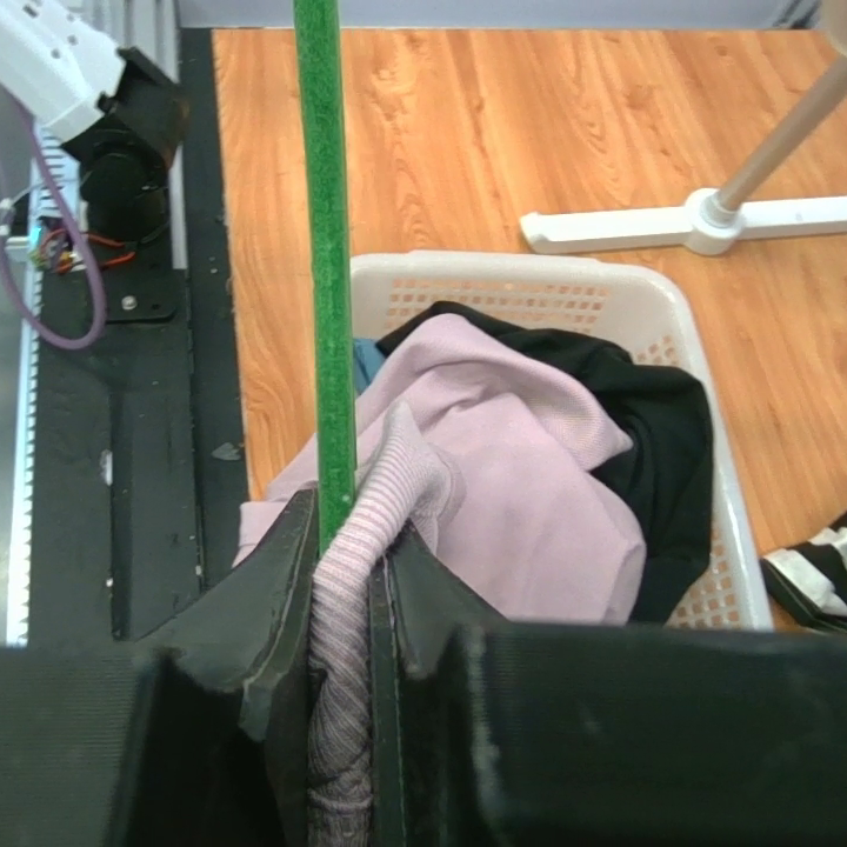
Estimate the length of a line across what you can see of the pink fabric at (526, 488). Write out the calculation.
Real size ≈ 18.7 cm
Edge pixels: (393, 355), (634, 596)
Size in pixels = √((634 - 393)² + (596 - 355)²) = 341 px
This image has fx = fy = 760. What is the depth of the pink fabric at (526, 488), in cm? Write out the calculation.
Depth = focal length · real size / size in pixels = 760 · 18.7 / 341 = 41.7 cm
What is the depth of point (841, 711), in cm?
3.2
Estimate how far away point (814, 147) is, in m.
0.780
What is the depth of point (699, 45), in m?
0.830
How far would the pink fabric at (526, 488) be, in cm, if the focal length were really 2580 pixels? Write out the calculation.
Depth = focal length · real size / size in pixels = 2580 · 18.7 / 341 = 141.5 cm
